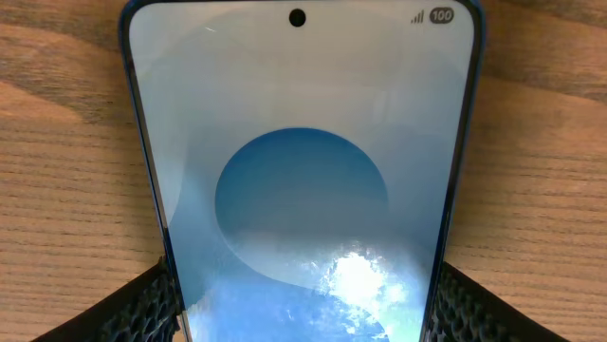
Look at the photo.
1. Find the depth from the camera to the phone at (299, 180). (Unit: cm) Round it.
8
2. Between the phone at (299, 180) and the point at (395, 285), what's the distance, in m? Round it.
0.04
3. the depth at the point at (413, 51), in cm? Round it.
6
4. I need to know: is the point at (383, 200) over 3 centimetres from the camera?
yes
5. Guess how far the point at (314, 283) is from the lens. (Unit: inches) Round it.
3
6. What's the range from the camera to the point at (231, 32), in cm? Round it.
6
